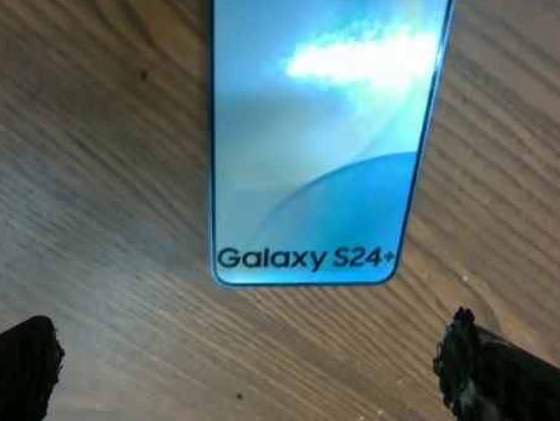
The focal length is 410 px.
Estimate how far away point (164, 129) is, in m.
0.142
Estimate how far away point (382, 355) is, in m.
0.194
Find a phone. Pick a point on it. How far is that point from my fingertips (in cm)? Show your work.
Where the fingertips would meet: at (252, 340), depth ≈ 9.5 cm
Phone: at (326, 121), depth ≈ 13.6 cm
Ahead = object depth − fingertip depth = 13.6 − 9.5 = 4.1 cm
Right of the fingertips ≈ 2.4 cm
Down from the fingertips ≈ -5.9 cm
Straight-line distance = √(ahead² + right² + down²) = √(4.1² + 2.4² + (-5.9)²) = 7.6 cm
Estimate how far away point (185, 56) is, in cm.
13.3
